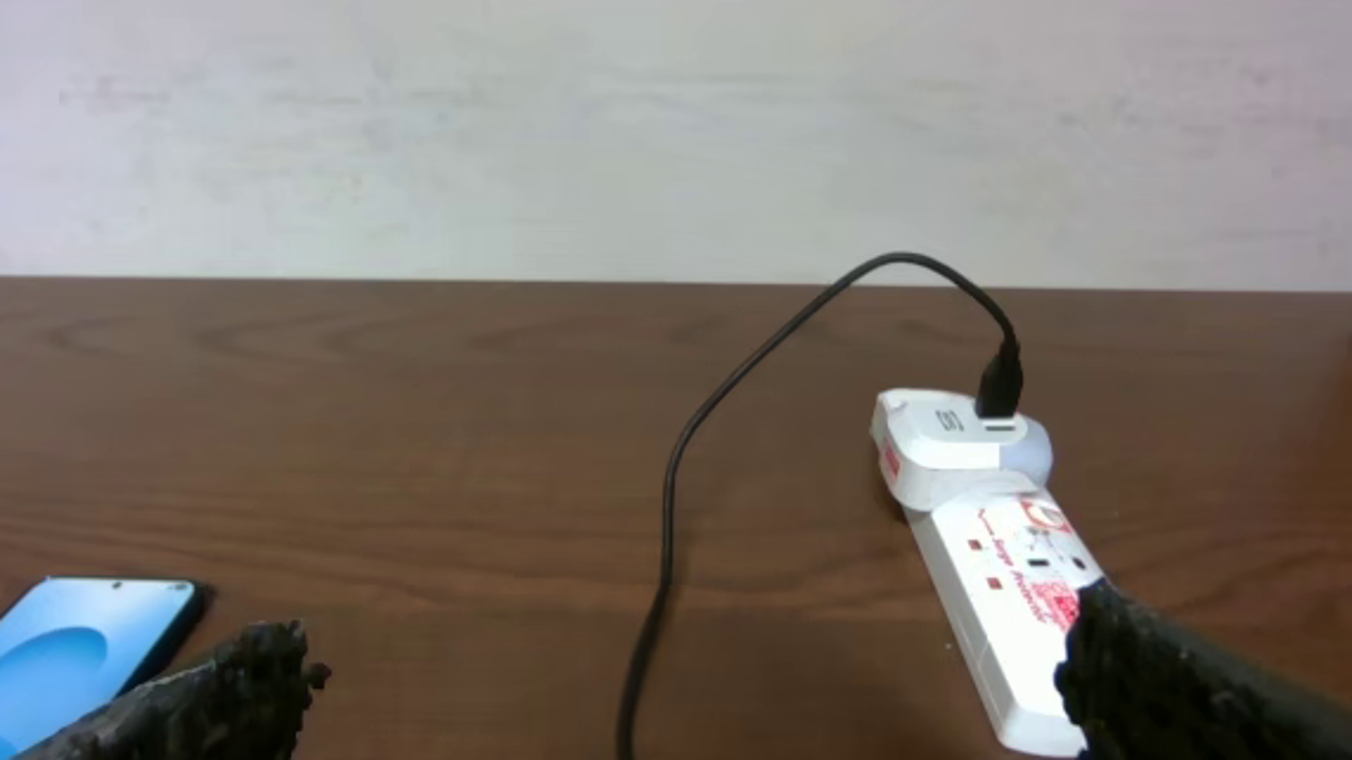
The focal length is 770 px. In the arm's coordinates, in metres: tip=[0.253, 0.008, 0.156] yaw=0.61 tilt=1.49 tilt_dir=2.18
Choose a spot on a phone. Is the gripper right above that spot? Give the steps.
Phone: at (88, 633)
Where the gripper would land: below the image
Gap right in the image ≈ -0.220 m
Gap up in the image ≈ 0.145 m
Image right, in the arm's axes = (cos(yaw), sin(yaw)) = (cos(0.61), sin(0.61)) = (0.820, 0.573)
Image up, in the arm's axes = (-sin(yaw), cos(yaw)) = (-0.573, 0.820)
Move = gap right × image right + gap up × image up = -0.220 × (0.820, 0.573) + 0.145 × (-0.573, 0.820) = (-0.263, -0.007) m
New position = tip + move = (0.253, 0.008) + (-0.263, -0.007) = (-0.010, 0.001) m
Distance to move = √((-0.263)² + (-0.007)²) = 0.263 m
Lined up (within 0.02 m)? 0.263 ≥ 0.02, so no
